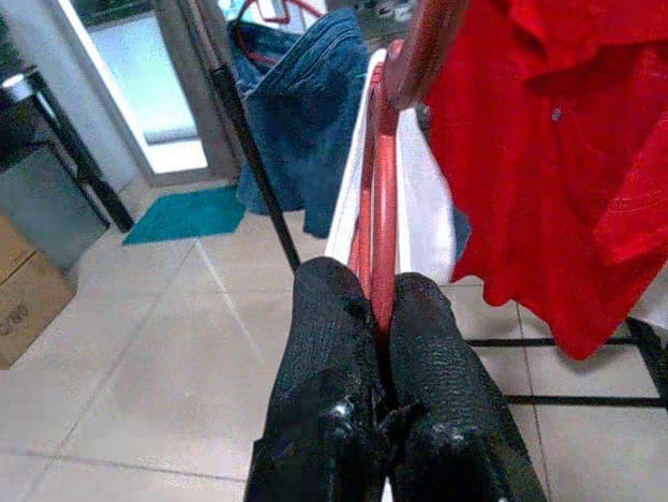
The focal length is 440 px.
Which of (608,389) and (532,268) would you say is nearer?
(532,268)

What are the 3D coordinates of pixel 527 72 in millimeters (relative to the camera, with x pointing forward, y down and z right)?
(491, -206, 223)

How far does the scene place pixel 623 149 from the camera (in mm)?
451

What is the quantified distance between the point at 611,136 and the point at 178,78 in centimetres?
133.2

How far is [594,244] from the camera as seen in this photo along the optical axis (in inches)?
21.33

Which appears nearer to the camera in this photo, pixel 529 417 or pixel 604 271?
pixel 604 271

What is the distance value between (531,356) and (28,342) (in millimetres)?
1454

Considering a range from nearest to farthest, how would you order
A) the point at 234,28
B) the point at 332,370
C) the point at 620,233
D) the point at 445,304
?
the point at 332,370
the point at 445,304
the point at 620,233
the point at 234,28

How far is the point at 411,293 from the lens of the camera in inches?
3.28

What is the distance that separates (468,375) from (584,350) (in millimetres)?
775

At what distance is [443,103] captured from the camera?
1.972ft

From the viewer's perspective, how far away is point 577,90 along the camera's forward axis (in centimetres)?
46.3

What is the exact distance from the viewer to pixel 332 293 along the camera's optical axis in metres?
0.079

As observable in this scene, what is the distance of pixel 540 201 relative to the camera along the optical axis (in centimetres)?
58.0

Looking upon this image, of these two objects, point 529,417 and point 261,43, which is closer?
point 261,43

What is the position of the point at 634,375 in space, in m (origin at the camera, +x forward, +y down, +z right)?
(0.846, 0.247, 0.593)

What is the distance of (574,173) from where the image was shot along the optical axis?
515 mm

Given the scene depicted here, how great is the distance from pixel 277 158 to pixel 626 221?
0.476 metres

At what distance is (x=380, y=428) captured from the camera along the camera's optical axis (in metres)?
0.060

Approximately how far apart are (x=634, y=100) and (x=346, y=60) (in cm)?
28.9

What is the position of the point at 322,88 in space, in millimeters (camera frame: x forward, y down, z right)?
(477, -181, -13)

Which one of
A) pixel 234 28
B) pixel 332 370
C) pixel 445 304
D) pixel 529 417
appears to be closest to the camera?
pixel 332 370

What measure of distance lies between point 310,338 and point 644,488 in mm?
913
